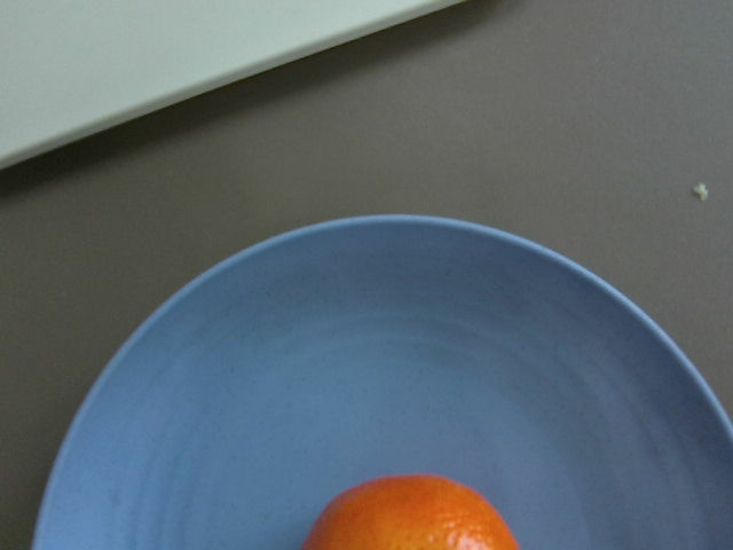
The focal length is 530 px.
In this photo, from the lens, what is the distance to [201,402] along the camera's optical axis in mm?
189

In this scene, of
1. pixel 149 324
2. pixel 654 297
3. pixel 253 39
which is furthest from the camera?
pixel 253 39

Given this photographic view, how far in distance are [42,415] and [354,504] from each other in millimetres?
127

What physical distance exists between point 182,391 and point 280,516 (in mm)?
56

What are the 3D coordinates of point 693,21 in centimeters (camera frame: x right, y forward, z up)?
(13.2, 21.3, 10.2)

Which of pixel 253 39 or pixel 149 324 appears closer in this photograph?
pixel 149 324

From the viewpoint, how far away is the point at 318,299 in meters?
0.189

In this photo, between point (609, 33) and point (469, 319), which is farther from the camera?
point (609, 33)

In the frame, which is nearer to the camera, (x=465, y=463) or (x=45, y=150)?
(x=465, y=463)

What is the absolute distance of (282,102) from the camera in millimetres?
216

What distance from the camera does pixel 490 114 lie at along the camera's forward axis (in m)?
0.211

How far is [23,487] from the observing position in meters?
0.196

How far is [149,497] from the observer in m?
0.184

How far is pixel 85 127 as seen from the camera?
212mm

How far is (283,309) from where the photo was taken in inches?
7.40

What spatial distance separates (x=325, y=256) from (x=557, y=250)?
88 mm

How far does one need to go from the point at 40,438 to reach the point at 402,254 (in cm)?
15.2

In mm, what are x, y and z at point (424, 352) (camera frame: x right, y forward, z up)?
(21, 193, -29)

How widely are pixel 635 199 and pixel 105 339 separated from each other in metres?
0.210

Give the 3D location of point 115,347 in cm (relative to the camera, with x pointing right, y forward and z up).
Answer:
(-9.7, 20.3, -2.9)

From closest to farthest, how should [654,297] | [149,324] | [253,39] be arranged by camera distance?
1. [149,324]
2. [654,297]
3. [253,39]

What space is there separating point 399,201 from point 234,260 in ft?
0.227

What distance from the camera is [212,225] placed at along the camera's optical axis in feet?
0.687
